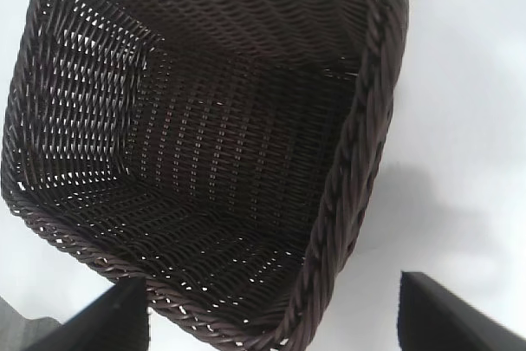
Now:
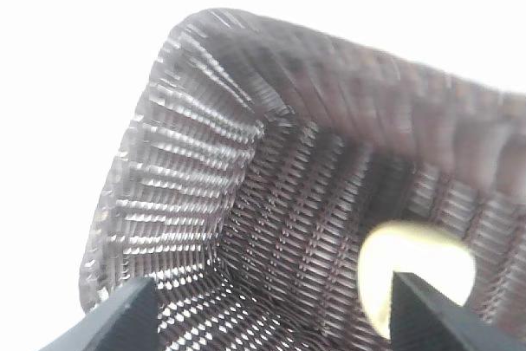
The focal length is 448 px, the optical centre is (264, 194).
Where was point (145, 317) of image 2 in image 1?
on the gripper
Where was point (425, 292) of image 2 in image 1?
on the gripper
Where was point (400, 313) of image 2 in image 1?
on the gripper
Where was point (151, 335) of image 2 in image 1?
on the gripper
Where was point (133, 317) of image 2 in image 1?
on the gripper
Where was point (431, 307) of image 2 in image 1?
on the gripper
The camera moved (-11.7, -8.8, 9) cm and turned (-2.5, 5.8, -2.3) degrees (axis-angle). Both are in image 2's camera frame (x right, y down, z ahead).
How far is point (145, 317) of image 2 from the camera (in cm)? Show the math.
Match in image 1: it moves with the camera, so can't triangulate
Depth by eye: about 11.2 cm
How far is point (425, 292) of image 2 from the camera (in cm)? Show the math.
Match in image 1: it moves with the camera, so can't triangulate
Depth by eye: about 10.5 cm
